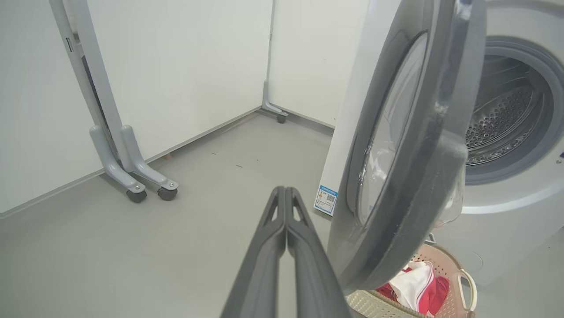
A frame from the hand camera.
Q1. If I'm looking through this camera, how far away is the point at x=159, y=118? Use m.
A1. 0.788 meters

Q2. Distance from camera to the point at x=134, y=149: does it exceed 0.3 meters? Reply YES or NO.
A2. YES

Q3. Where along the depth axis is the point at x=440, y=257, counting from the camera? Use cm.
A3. 52.2 centimeters

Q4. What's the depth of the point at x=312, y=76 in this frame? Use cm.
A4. 109.0 centimeters

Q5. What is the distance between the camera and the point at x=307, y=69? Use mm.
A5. 1089 millimeters

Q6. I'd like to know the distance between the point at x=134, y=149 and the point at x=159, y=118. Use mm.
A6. 142 millimeters

